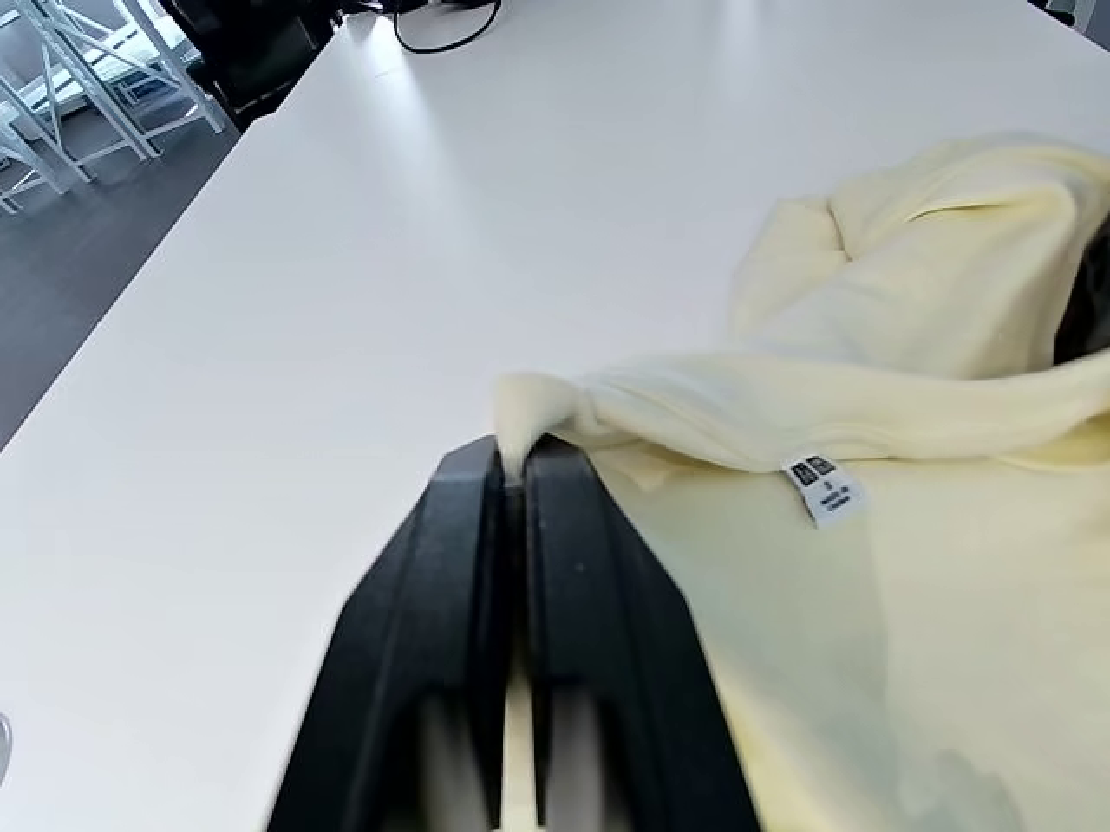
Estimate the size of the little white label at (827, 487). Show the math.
Actual size ≈ 2.3 cm
Endpoints: (807, 455), (845, 515)
Size in the image = √((845 - 807)² + (515 - 455)²) = 71 px
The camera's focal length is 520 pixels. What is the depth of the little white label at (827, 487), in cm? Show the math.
Depth = focal length × actual size / size in the image = 520 × 2.3 / 71 = 16.8 cm
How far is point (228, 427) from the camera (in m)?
0.331
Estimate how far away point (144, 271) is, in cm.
54.2
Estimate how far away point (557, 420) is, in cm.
9.4
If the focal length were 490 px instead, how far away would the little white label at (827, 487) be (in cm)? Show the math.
Depth = focal length × actual size / size in the image = 490 × 2.3 / 71 = 15.9 cm
